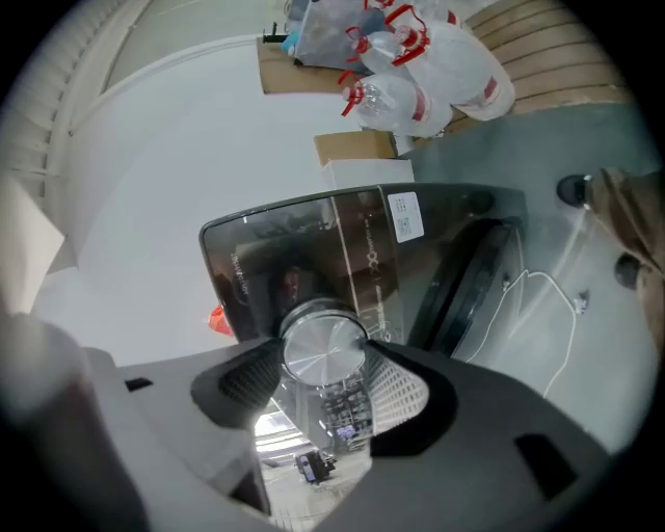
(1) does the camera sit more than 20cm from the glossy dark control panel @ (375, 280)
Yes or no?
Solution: no
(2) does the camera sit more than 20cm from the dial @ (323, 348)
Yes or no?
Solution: no
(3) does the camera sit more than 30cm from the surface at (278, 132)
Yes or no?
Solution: yes
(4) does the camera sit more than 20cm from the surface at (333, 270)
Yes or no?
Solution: no
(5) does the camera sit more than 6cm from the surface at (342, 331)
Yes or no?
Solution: yes
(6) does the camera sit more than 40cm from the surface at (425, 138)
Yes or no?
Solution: yes
